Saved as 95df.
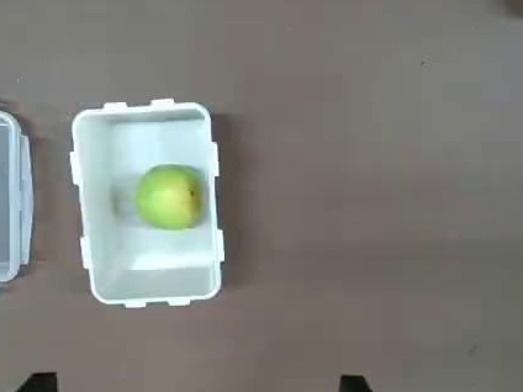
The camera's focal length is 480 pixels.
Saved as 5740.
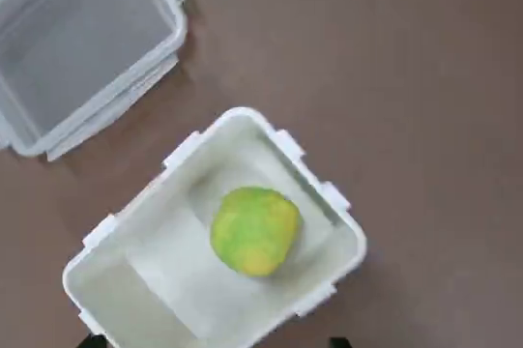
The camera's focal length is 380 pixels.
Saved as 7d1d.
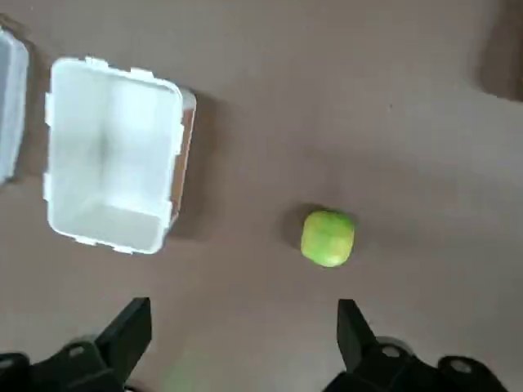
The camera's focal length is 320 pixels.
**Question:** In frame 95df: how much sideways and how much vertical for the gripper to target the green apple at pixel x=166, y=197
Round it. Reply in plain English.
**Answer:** Needs 7cm left and 3cm up to point at the green apple at pixel x=166, y=197.

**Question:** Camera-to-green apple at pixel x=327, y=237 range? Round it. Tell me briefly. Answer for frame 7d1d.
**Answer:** I'd estimate 44cm.

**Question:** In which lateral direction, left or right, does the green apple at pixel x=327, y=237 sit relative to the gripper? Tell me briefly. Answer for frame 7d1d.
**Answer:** Easy: right.

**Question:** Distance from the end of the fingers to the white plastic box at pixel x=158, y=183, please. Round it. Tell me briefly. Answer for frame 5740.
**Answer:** Distance is 17cm.

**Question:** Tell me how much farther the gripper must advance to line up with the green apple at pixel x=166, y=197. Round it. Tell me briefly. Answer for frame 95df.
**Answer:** That'd be 41cm.

